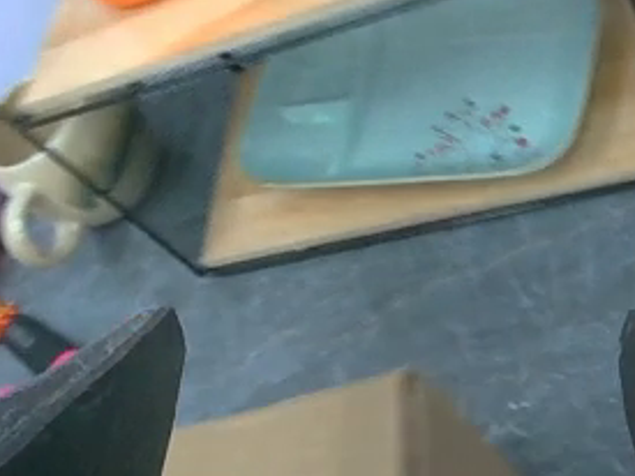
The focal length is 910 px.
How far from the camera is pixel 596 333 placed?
41.2cm

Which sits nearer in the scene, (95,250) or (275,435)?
(275,435)

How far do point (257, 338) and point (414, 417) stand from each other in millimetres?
289

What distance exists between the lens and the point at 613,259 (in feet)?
1.395

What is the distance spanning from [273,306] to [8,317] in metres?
0.216

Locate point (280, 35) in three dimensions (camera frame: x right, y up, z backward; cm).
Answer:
(-1.5, 8.6, -38.5)

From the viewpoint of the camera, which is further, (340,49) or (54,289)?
(54,289)

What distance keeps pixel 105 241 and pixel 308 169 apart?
0.609 ft

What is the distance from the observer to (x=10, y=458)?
0.092 meters

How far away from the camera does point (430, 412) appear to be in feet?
0.794

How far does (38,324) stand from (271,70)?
22.6 centimetres

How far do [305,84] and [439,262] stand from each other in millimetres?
151

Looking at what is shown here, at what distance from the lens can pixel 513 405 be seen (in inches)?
16.41

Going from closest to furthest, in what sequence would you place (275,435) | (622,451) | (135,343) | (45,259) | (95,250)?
(135,343)
(275,435)
(622,451)
(45,259)
(95,250)

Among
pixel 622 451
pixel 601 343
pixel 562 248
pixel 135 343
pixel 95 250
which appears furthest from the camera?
pixel 95 250

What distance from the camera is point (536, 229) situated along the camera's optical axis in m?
0.457

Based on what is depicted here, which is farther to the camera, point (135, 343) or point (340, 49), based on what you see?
point (340, 49)

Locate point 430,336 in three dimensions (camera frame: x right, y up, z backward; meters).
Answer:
(0.058, -0.050, -0.460)

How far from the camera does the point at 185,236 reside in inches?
23.40

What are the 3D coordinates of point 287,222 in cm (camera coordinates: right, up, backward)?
(-1.6, 0.9, -53.1)

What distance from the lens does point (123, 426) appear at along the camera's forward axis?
0.124 m

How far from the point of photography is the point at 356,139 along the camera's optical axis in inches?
20.35

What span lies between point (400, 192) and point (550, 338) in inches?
4.78
